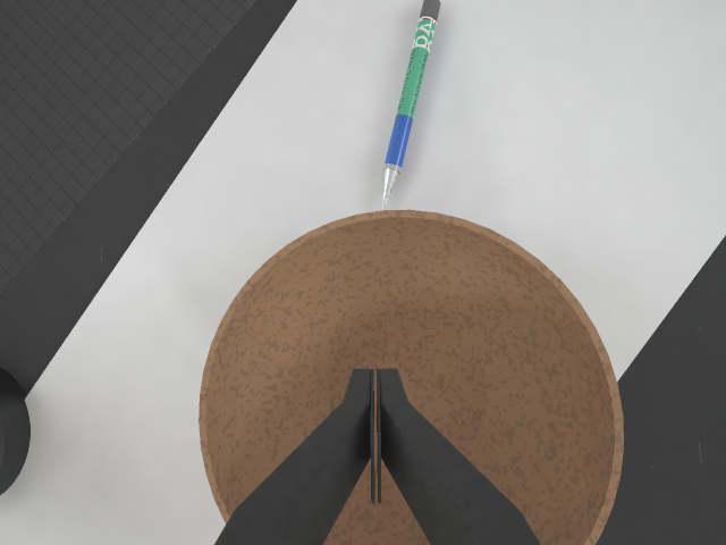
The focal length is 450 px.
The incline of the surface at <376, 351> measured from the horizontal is 0°.
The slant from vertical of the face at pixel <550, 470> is 39°.
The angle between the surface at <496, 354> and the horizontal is 31°.
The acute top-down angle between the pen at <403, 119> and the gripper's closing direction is 76°.
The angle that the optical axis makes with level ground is 80°.
